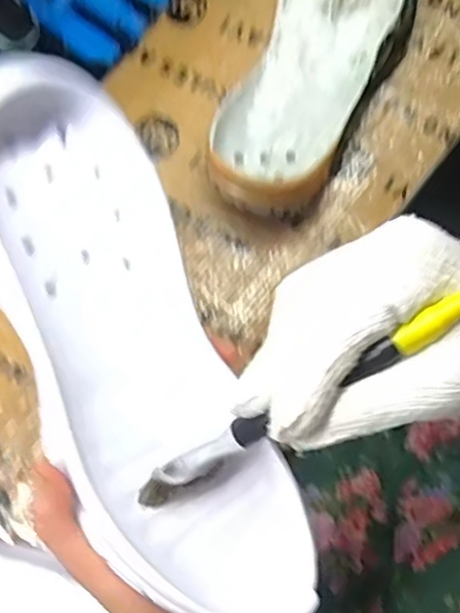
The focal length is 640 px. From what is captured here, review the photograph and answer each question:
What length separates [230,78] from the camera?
48.2cm

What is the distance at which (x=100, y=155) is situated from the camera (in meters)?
0.289

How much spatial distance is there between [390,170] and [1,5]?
30.5 cm

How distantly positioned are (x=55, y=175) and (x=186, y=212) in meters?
0.179

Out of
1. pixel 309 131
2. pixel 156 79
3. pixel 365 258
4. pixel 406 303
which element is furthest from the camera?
pixel 156 79

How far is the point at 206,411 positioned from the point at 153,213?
94mm

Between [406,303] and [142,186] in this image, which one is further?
[142,186]

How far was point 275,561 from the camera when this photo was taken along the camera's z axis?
29.5 centimetres

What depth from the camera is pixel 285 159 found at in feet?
1.449

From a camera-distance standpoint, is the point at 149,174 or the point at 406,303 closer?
the point at 406,303

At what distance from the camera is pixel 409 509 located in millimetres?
489

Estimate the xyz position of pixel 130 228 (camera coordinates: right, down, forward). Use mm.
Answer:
(-44, -35, 291)

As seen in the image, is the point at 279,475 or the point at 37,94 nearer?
the point at 37,94

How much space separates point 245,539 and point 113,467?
0.241ft

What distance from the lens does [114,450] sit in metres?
0.280

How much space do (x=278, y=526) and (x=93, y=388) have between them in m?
0.112

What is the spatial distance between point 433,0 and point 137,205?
33.4 centimetres

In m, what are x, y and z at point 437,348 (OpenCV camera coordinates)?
(0.080, 0.016, 0.241)

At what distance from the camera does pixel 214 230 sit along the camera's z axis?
458 millimetres

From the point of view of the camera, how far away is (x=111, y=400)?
11.16 inches

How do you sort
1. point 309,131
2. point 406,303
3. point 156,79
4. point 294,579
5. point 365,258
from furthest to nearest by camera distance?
1. point 156,79
2. point 309,131
3. point 294,579
4. point 365,258
5. point 406,303

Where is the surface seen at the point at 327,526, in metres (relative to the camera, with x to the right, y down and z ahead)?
(0.081, 0.183, 0.518)

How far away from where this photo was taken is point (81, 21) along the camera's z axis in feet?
1.812
